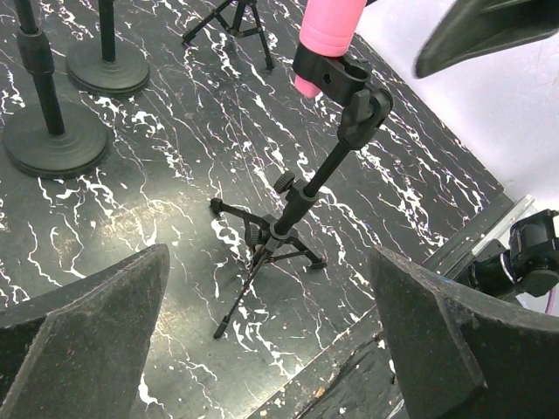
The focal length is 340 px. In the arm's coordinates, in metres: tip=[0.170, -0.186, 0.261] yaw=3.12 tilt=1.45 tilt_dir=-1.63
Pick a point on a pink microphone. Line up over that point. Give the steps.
Pink microphone: pixel (330, 21)
Going straight down, the gripper lands at: (185, 353)
Error right in the picture ≈ 0.020 m
Error up in the picture ≈ 0.131 m
Picture right, in the arm's axes = (cos(yaw), sin(yaw)) = (cos(3.12), sin(3.12)) = (-1.000, 0.022)
Picture up, in the arm's axes = (-sin(yaw), cos(yaw)) = (-0.022, -1.000)
Move = error right × picture right + error up × picture up = 0.020 × (-1.000, 0.022) + 0.131 × (-0.022, -1.000) = (-0.023, -0.131) m
New position = tip + move = (0.170, -0.186) + (-0.023, -0.131) = (0.147, -0.317) m
Length of the move = √((-0.023)² + (-0.131)²) = 0.133 m
Lined up to begin with (within 0.02 m)? 0.133 ≥ 0.02, so no
